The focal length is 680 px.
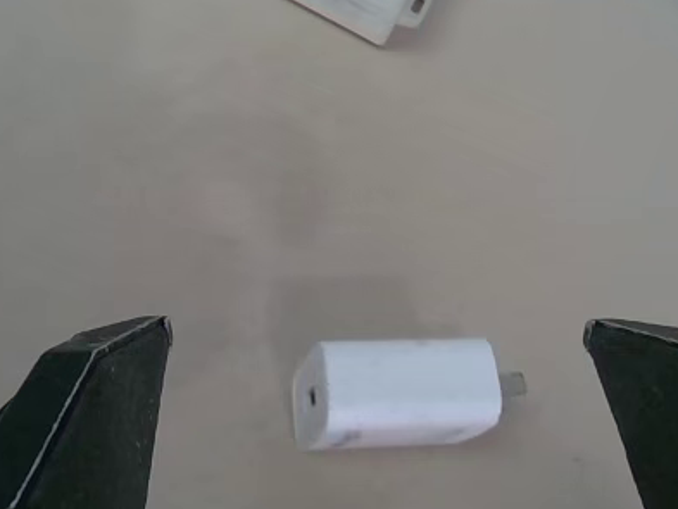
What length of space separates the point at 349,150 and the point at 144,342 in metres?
0.151

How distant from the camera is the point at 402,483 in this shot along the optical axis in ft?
0.590

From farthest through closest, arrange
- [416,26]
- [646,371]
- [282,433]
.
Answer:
[416,26]
[282,433]
[646,371]

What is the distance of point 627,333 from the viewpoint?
9.3 cm

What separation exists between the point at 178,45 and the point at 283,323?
102mm

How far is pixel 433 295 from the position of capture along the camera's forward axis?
21.4 cm

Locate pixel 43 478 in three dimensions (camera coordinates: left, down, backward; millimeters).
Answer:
(27, 20, -60)

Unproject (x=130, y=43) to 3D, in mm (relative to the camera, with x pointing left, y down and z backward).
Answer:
(68, -68, -221)

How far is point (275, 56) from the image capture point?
0.780ft

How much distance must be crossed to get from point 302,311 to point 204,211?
42 millimetres

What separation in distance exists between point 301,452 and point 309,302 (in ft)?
0.147

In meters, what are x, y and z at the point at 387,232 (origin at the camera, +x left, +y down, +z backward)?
(-0.015, -0.007, -0.221)

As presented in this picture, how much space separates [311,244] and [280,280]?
16mm

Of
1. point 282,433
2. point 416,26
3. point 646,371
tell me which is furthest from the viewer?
point 416,26

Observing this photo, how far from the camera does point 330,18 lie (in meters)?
0.248

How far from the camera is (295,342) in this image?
0.637ft

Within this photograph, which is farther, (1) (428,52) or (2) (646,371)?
(1) (428,52)

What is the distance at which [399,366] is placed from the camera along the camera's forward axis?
17.1cm

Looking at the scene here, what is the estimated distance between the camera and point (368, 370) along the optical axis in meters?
0.167

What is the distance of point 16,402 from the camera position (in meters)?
0.067

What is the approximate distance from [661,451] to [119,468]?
2.55 inches
